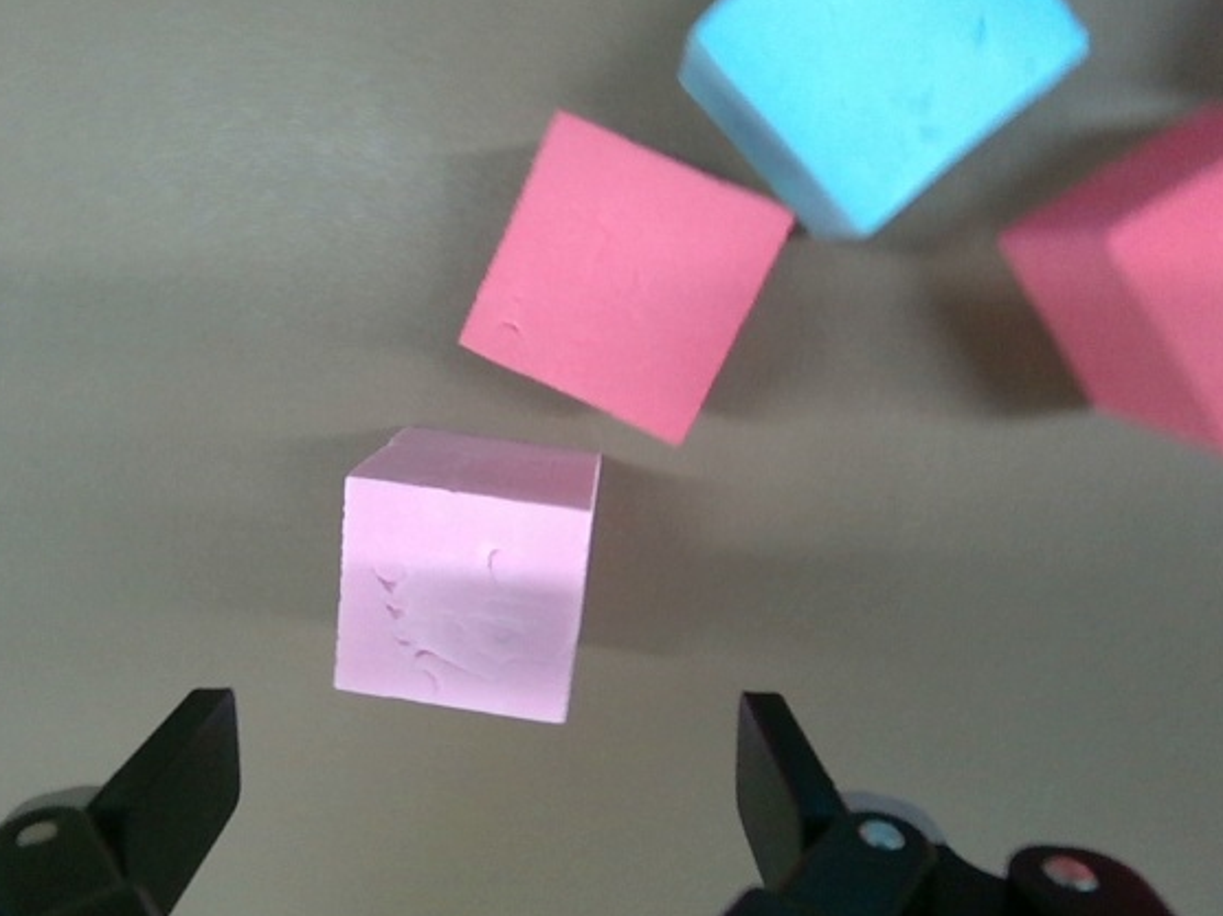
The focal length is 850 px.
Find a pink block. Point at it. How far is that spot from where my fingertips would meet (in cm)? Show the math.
Where the fingertips would meet: pixel (487, 739), depth ≈ 16.4 cm
Pink block: pixel (633, 260), depth ≈ 19.7 cm
Forward = object depth − fingertip depth = 19.7 − 16.4 = 3.3 cm
Right of the fingertips ≈ 3.2 cm
Down from the fingertips ≈ -9.9 cm
Total distance = √(forward² + right² + down²) = √(3.3² + 3.2² + (-9.9)²) = 10.9 cm
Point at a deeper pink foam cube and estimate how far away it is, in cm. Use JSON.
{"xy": [1127, 264], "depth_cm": 18.7}
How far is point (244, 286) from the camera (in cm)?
27.0
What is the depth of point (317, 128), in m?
0.257
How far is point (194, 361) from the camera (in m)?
0.277
